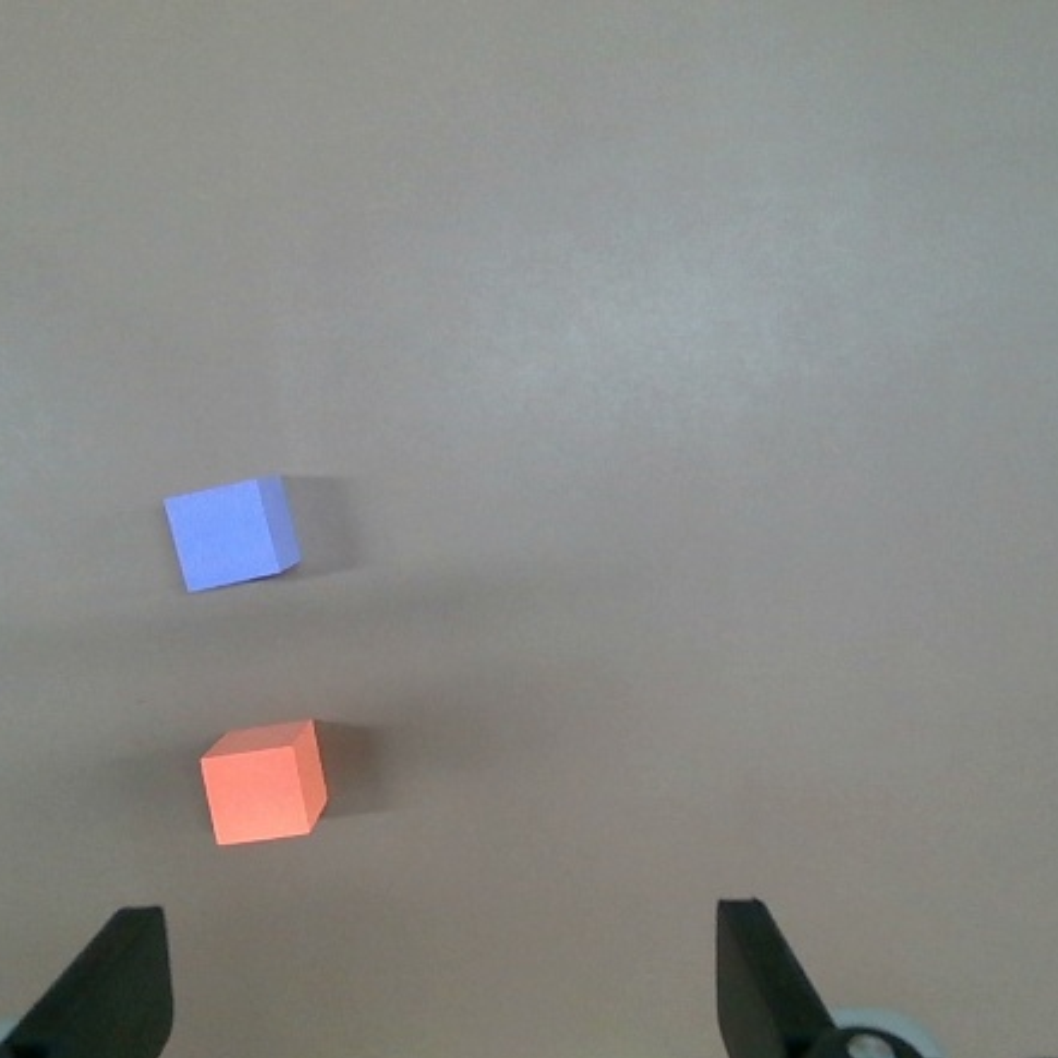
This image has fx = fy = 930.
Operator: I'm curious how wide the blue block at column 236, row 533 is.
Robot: 73 mm
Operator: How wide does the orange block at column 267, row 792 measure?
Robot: 77 mm
